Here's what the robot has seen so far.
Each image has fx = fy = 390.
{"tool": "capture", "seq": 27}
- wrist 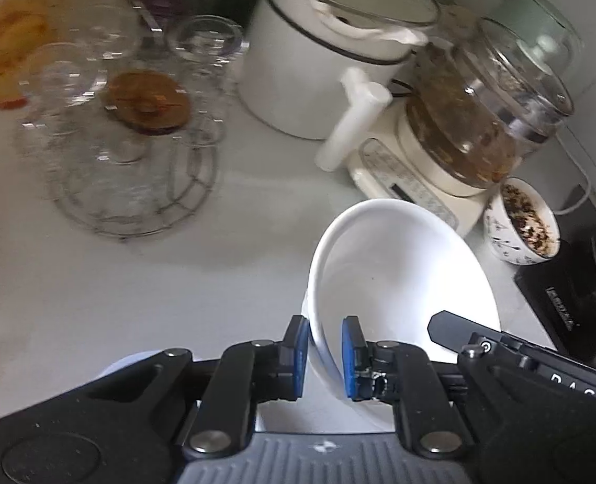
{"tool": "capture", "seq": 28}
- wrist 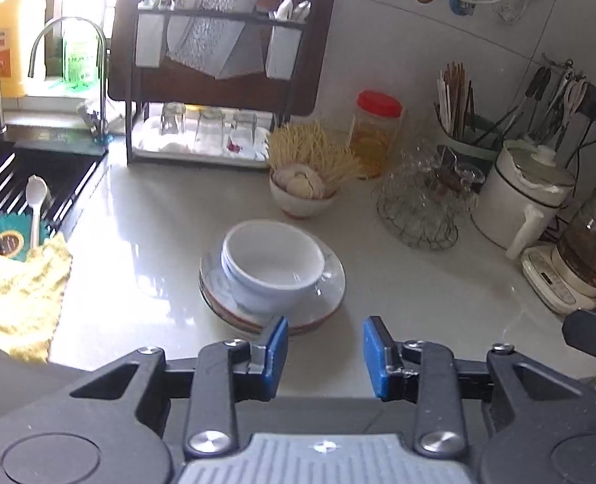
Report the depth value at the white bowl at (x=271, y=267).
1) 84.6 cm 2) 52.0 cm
2
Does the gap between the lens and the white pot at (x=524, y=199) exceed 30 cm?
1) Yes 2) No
1
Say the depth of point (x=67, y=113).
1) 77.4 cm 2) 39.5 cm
1
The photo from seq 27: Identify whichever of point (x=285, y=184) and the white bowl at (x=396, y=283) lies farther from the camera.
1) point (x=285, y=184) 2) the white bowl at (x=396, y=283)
1
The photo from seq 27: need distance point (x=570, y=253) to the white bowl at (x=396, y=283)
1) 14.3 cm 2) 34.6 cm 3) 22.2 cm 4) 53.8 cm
4
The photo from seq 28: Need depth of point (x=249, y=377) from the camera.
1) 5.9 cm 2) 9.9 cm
2
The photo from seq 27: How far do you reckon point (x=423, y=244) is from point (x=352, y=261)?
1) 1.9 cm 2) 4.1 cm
2
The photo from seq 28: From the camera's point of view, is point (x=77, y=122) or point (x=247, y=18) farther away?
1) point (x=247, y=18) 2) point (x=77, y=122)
2
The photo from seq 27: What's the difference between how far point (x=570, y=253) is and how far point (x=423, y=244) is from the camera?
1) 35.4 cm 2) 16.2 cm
1
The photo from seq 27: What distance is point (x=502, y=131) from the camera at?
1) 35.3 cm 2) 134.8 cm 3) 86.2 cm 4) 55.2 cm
1
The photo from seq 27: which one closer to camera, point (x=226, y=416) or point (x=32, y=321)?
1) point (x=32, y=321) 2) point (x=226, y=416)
2
